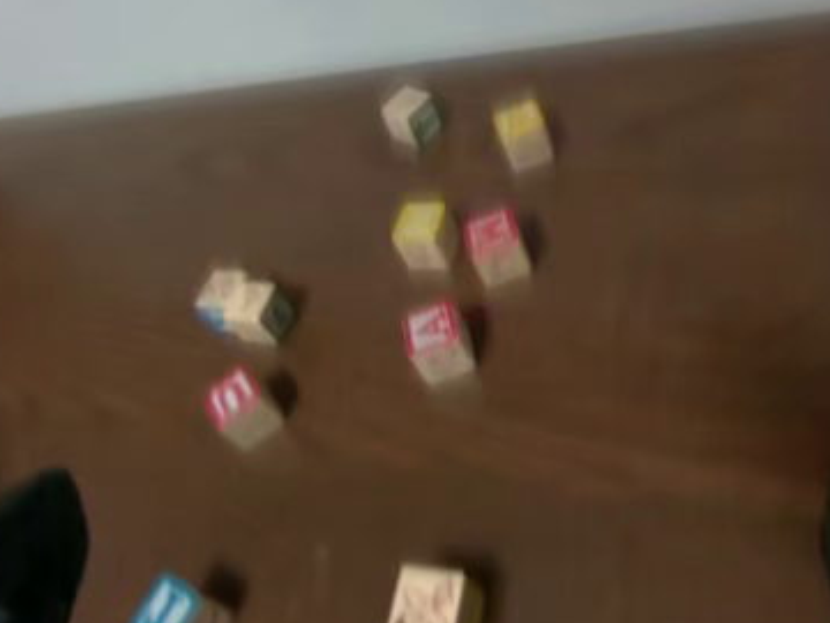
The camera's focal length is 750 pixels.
forward distance from the fingertips along the gripper's axis to the white-faced block at x=436, y=610 (inches): 5.9
